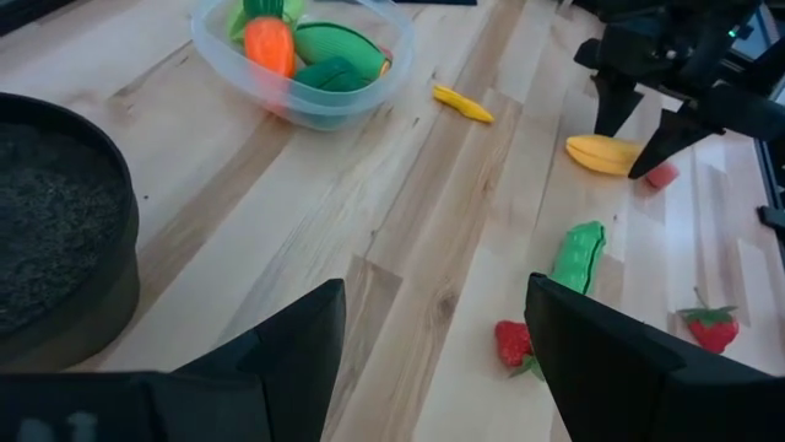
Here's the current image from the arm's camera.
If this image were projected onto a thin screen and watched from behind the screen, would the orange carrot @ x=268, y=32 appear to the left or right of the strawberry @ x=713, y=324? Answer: right
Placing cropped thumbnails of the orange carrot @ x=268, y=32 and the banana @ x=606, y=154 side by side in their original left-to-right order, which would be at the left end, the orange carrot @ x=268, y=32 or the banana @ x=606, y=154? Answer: the orange carrot
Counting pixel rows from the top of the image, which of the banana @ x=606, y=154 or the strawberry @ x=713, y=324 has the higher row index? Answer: the strawberry
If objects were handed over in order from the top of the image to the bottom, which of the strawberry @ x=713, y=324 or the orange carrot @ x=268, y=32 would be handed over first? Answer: the orange carrot
